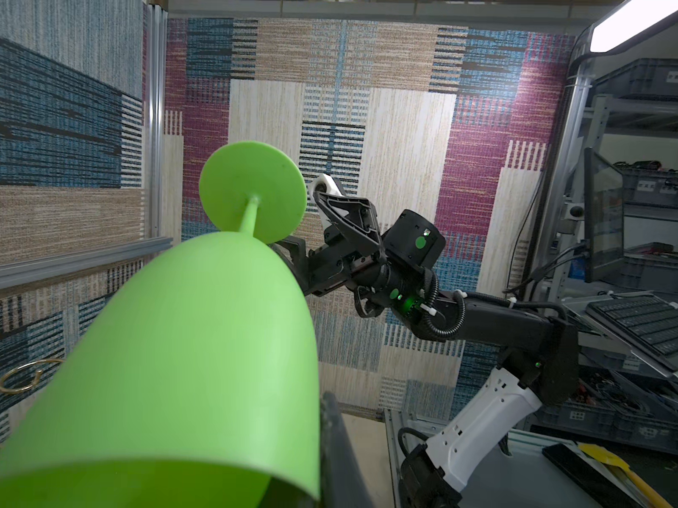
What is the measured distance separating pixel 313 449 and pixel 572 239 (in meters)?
0.863

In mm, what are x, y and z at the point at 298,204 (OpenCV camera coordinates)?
(-28, -31, 189)

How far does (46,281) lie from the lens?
0.532 metres

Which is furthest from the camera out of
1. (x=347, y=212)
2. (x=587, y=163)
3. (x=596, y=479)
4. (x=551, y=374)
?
(x=596, y=479)

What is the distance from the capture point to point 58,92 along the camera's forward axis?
1.603 ft

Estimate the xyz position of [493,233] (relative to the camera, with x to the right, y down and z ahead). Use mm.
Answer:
(379, -50, 745)

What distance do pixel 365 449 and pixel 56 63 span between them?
0.994 m

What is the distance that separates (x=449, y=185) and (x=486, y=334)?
39.9cm

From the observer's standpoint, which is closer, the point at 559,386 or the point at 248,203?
the point at 248,203

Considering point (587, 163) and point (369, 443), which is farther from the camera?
point (369, 443)

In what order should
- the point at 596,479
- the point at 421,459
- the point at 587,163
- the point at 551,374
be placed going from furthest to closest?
the point at 596,479, the point at 587,163, the point at 421,459, the point at 551,374

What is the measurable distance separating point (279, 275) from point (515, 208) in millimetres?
788

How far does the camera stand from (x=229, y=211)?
0.186 meters

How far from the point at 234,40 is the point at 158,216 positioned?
492 mm

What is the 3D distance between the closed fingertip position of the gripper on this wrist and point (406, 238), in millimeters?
311

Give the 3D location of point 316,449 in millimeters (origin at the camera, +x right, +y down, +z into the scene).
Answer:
(-6, 43, 69)

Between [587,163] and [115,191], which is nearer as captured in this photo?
[587,163]

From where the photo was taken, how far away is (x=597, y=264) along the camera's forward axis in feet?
1.833

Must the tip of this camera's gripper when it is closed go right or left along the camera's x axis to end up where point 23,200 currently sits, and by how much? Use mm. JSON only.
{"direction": "left", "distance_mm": 564}

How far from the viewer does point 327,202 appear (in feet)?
0.924

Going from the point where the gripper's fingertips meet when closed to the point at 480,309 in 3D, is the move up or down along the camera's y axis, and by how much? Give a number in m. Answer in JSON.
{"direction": "down", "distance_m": 0.025}

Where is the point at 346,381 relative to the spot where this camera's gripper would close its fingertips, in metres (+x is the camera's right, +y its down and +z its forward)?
(0.026, 0.296, 0.744)

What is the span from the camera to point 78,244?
585 mm

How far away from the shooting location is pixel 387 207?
0.741m

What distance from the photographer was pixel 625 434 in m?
2.025

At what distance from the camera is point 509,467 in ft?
2.376

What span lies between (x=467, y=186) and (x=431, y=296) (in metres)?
0.440
